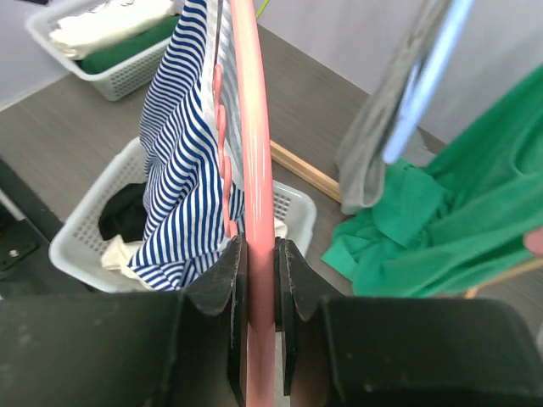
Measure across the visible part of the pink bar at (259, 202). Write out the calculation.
Actual size ≈ 1.1 cm
Endpoints: (245, 203), (272, 202)
Apparent size = √((272 − 245)² + (203 − 202)²) = 27 px
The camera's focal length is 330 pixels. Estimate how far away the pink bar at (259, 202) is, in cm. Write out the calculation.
Distance = focal length × actual size ÷ apparent size = 330 × 1.1 ÷ 27 = 13.4 cm
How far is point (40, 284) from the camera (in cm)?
55.3
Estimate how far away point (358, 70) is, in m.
0.814
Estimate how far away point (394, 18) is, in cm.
67.1
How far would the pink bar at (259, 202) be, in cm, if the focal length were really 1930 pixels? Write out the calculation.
Distance = focal length × actual size ÷ apparent size = 1930 × 1.1 ÷ 27 = 78.6 cm
